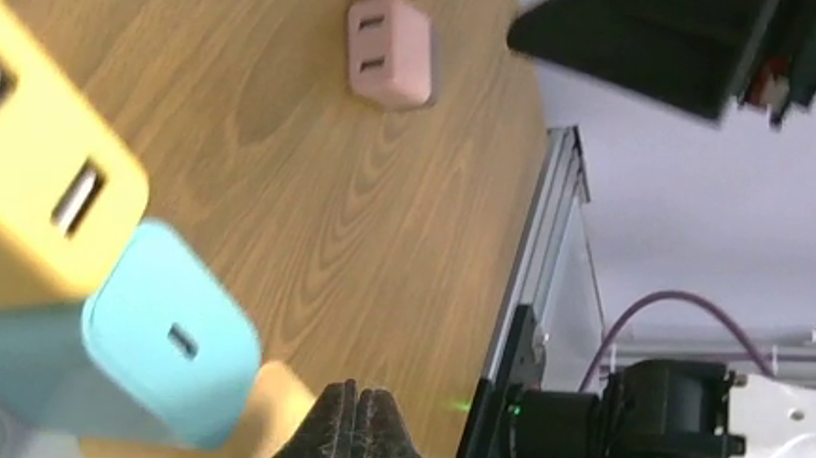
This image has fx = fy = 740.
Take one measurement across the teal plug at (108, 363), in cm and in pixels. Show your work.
Physical size: about 4.9 cm
Opposite edges: (6, 408), (240, 307)
Size in pixels = sqrt((240 - 6)^2 + (408 - 307)^2) = 255 px
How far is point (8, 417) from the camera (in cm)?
14.3
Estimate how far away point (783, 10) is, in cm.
22.6
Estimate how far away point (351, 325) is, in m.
0.332
